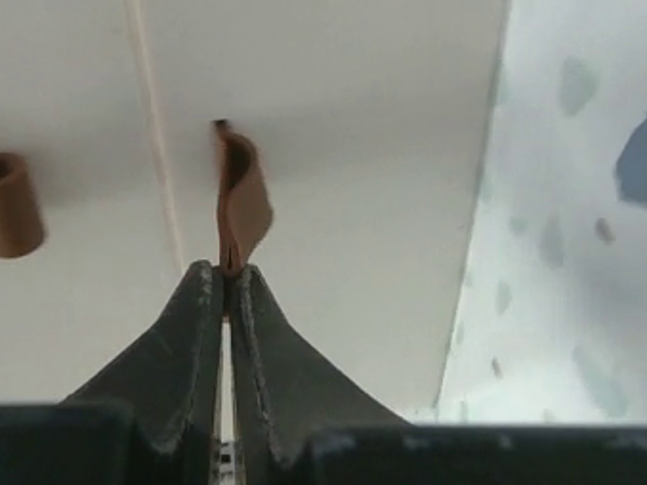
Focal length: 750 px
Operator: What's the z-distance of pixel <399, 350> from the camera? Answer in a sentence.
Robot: It's 242 mm away.
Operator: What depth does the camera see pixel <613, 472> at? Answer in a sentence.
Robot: That's 34 mm.
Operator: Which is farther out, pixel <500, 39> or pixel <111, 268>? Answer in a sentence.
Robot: Pixel <111, 268> lies farther out.
